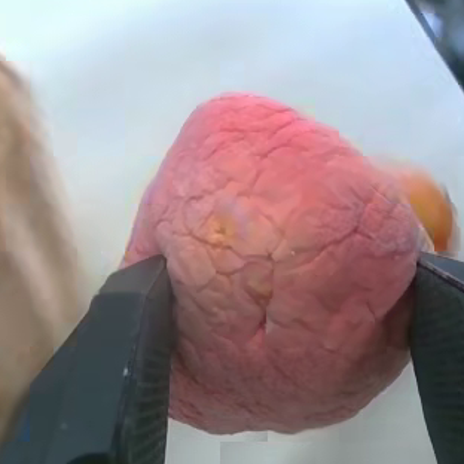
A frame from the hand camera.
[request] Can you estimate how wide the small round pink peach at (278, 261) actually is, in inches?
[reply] 1.9 in.
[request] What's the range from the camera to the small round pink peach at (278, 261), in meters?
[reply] 0.083 m.
